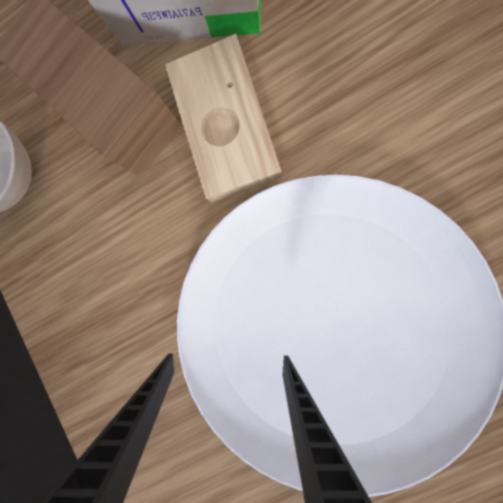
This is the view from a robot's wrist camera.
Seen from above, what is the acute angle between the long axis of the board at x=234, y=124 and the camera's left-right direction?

approximately 72 deg

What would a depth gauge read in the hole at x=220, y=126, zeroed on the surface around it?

approximately 0.008 m

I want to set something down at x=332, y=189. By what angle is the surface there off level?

approximately 24 deg

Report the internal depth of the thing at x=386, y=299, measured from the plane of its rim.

approximately 0.012 m

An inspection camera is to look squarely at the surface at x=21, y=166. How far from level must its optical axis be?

approximately 20 deg

